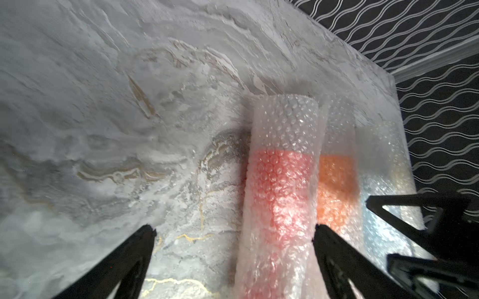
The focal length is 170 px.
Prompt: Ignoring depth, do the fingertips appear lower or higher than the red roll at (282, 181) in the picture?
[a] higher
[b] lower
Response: b

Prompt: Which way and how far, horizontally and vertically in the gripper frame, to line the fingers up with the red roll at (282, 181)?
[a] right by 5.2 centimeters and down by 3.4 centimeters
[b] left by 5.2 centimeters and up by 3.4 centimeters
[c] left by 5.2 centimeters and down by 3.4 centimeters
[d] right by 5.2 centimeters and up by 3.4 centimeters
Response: a

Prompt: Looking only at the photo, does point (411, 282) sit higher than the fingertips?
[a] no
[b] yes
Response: a

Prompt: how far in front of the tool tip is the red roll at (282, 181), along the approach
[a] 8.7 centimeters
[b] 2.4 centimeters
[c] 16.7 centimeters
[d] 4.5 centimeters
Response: a

